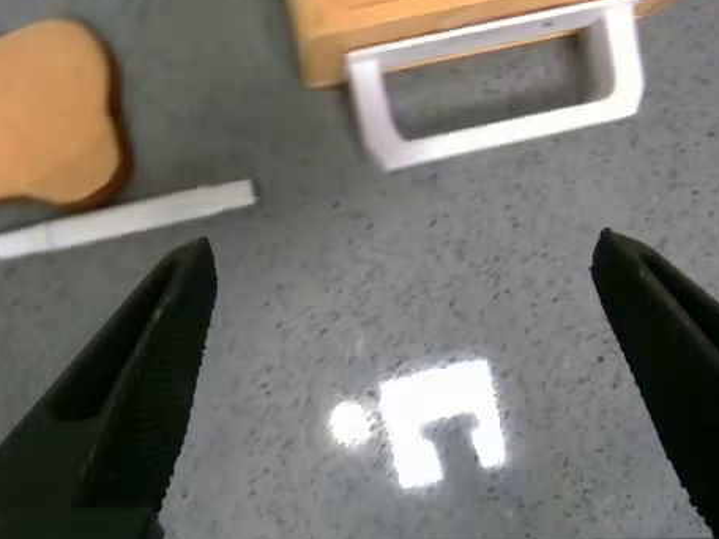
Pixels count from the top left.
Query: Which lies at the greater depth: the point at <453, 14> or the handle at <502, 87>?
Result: The handle.
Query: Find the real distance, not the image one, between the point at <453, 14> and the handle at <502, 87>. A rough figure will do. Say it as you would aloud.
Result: Nine centimetres.
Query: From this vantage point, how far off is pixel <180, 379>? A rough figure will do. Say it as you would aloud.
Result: Ten centimetres.
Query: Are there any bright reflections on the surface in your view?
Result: Yes, there are bright white reflections on the speckled grey surface near the bottom of the view.
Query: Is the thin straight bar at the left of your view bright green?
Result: No, that thin straight bar is white.
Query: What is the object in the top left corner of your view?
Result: A tan, rounded, lobed piece
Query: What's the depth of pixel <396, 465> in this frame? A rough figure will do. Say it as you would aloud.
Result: Thirty-one centimetres.
